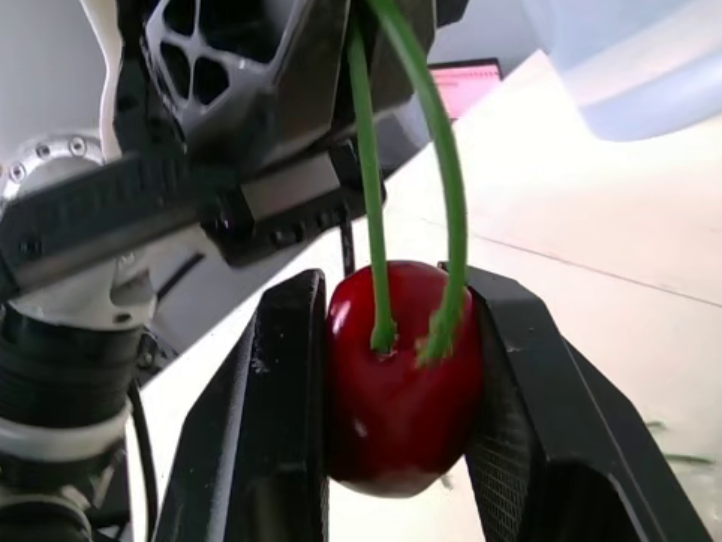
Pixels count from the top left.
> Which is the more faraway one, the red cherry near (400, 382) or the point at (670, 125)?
the point at (670, 125)
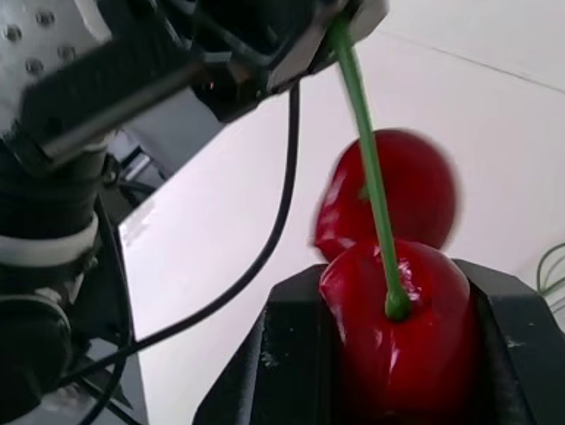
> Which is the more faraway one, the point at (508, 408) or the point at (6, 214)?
the point at (6, 214)
